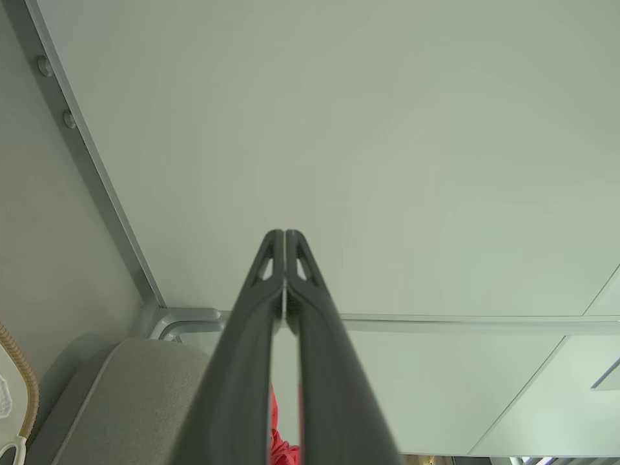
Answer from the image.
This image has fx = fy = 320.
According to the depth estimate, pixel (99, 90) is 51.4 centimeters from the camera.
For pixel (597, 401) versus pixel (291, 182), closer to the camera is pixel (291, 182).
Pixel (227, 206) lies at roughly 67.7 centimeters from the camera.
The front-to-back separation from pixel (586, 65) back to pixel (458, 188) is 14.9 centimeters.
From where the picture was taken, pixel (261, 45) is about 48.0 centimeters away.
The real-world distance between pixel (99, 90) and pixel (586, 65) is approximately 81.1 centimeters.
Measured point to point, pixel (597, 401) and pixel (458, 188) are 116.7 centimeters apart.
